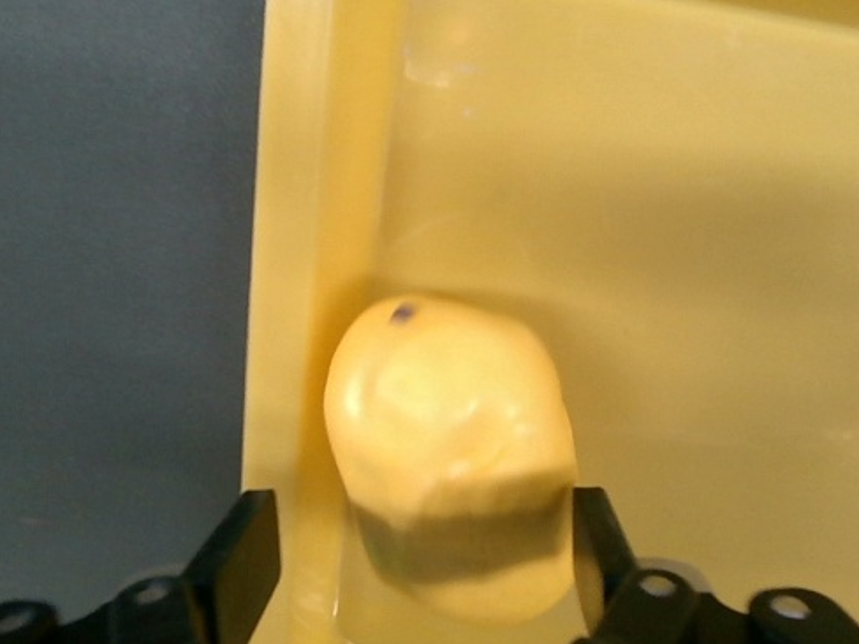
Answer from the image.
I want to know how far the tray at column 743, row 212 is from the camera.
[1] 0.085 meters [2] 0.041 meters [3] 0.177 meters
[3] 0.177 meters
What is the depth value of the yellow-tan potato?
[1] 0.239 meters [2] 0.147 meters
[2] 0.147 meters
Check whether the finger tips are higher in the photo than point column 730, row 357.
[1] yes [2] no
[2] no
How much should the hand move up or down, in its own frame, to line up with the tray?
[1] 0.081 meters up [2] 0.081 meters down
[1] 0.081 meters up
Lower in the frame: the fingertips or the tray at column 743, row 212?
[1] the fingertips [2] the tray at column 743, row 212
[1] the fingertips
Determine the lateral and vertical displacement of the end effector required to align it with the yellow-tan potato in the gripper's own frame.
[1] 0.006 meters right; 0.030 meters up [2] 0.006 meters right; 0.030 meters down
[1] 0.006 meters right; 0.030 meters up
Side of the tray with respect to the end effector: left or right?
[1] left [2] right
[2] right
